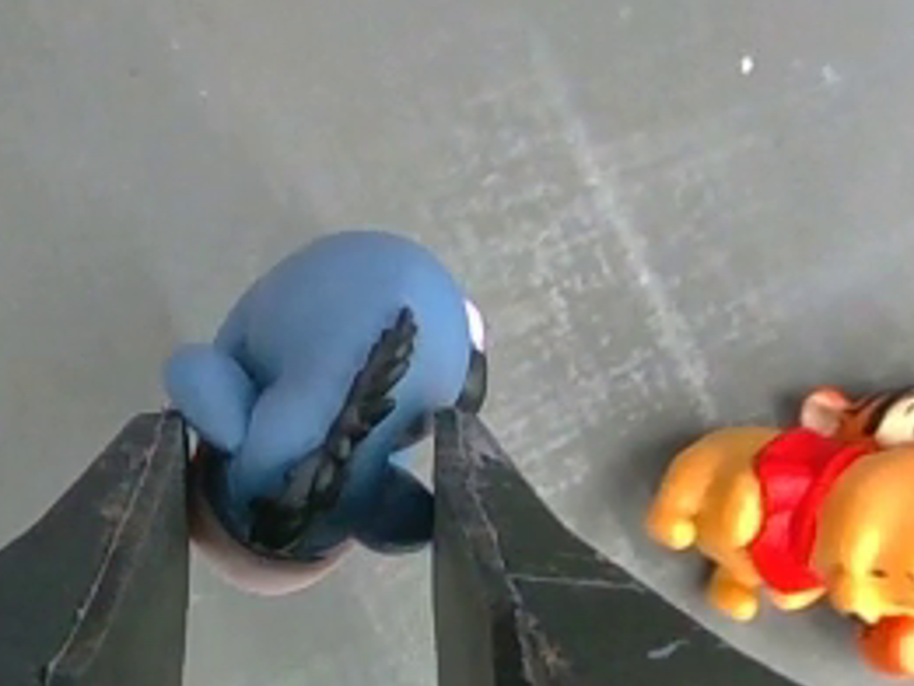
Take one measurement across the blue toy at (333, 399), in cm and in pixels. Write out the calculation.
Physical size ≈ 3.5 cm
Opposite edges: (301, 248), (364, 546)
Size in the image = √((364 − 301)² + (546 − 248)²) = 305 px
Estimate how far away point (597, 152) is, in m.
0.24
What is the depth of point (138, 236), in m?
0.22
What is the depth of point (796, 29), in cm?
24.4
